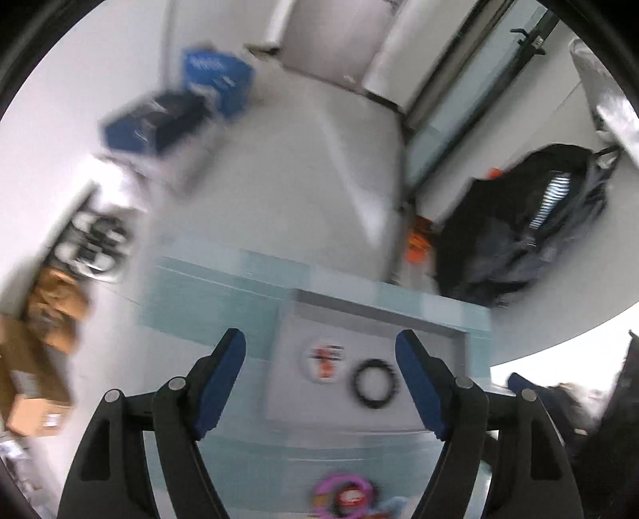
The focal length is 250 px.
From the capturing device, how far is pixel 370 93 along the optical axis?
174.1 cm

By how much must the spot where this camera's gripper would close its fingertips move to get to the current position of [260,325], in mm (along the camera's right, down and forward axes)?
(-53, 13, 85)

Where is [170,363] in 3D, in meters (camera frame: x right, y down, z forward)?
(-0.127, 0.077, 0.172)

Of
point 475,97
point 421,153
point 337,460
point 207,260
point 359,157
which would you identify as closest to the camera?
point 337,460

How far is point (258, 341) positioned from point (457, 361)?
0.648ft

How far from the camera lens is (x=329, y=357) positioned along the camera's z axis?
21.4cm

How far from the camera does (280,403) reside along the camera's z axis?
0.617 ft

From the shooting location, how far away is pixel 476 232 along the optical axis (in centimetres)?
41.4

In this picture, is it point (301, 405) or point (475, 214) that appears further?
point (475, 214)

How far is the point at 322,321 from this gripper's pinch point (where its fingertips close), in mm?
96

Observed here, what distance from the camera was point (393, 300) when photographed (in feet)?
0.906

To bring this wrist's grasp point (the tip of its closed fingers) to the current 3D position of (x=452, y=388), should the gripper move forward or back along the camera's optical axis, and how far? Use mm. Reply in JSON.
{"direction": "back", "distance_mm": 64}

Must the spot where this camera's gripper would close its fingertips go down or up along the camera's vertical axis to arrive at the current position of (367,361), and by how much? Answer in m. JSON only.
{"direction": "down", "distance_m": 0.052}

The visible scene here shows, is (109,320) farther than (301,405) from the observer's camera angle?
Yes

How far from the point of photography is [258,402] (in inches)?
7.24

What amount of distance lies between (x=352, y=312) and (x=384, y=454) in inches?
6.09

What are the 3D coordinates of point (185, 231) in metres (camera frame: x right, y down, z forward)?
(-0.416, -0.128, 0.682)

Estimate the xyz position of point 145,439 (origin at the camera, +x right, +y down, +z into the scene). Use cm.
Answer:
(-14.6, 14.1, 13.1)

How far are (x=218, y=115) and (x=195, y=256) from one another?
42.01 inches

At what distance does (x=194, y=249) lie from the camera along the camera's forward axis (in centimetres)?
22.5

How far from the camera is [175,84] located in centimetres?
73.5

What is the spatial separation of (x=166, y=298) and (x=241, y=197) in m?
0.698

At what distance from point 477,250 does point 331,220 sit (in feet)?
1.904

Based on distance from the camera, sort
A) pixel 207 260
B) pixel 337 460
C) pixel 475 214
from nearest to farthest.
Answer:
1. pixel 337 460
2. pixel 207 260
3. pixel 475 214

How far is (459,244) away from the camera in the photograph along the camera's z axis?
18.46 inches

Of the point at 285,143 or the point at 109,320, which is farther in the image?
the point at 285,143

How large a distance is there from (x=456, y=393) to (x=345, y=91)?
7.466 ft
